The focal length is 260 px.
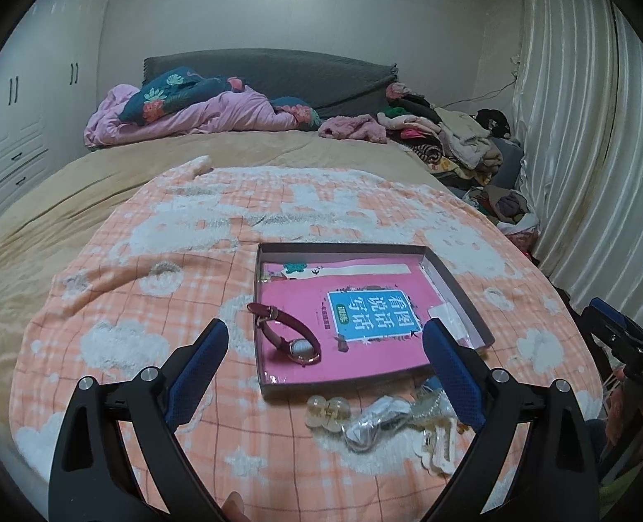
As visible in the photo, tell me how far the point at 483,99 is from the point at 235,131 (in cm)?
209.6

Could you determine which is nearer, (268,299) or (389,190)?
(268,299)

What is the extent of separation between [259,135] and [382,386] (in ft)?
4.198

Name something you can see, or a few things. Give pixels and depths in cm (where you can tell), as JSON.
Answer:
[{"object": "box", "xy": [386, 280], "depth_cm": 40.6}, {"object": "watch", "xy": [289, 332]}]

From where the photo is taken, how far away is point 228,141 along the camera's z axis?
1.048 metres

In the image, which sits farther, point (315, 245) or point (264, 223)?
point (264, 223)

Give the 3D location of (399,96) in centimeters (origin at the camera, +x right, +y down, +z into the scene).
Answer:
(60.8, -127.8, 162.5)

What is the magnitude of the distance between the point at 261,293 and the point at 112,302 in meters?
0.233

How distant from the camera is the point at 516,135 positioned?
138.9 centimetres

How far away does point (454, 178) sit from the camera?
156.0 cm

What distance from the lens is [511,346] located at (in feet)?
1.013

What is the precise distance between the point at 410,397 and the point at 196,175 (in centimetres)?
73.8

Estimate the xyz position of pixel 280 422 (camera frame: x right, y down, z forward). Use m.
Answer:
(-0.041, 0.160, 0.214)

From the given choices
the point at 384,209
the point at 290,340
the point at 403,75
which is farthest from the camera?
the point at 403,75

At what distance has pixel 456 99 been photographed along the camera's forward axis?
1.796 meters

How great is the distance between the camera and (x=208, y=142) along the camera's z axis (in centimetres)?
102.1

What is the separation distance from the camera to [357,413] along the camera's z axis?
0.769ft

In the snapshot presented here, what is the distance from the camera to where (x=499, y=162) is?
1.457 meters
